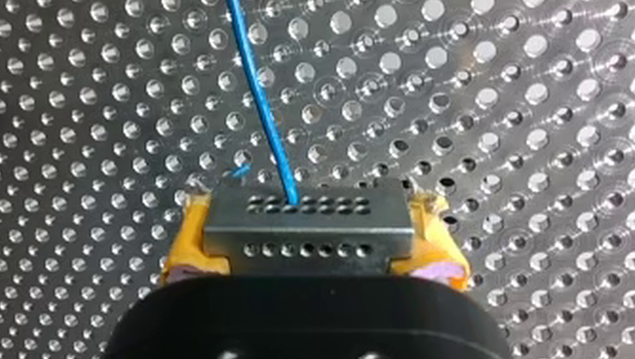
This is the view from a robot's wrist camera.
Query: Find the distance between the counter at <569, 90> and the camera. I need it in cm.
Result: Around 23.8 centimeters.
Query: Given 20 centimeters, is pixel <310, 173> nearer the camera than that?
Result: Nope.
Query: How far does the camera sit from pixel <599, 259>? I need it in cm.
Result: Around 26.1 centimeters.
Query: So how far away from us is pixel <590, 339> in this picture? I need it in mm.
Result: Around 275 millimeters.
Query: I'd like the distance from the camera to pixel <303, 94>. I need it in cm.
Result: Around 26.5 centimeters.
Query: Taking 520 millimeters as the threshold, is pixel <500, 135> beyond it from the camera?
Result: Nope.
